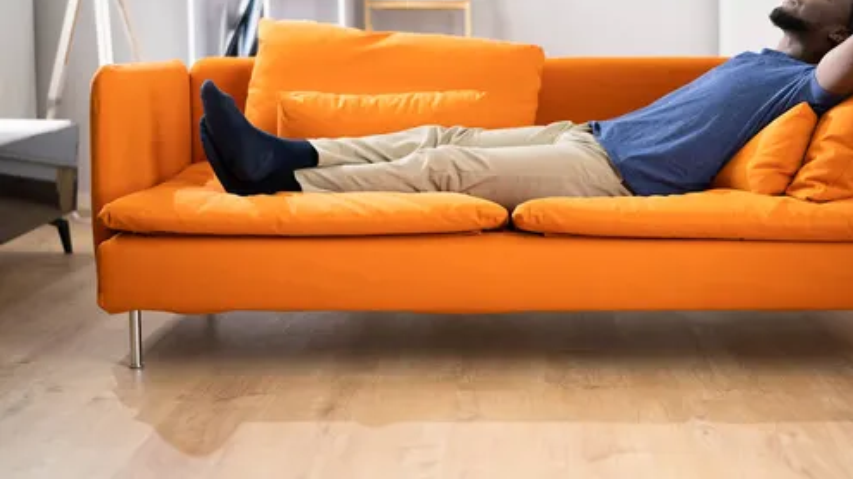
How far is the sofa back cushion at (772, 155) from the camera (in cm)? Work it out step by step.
Opposite edges: (806, 104), (722, 188)
Actual span ~ 29.1 cm
Span in pixels = sqrt((806 - 722)**2 + (188 - 104)**2) = 119 px
Focal length ~ 1390 px
Distance = focal length * actual span / span in pixels = 1390 * 29.1 / 119 = 339.9 cm
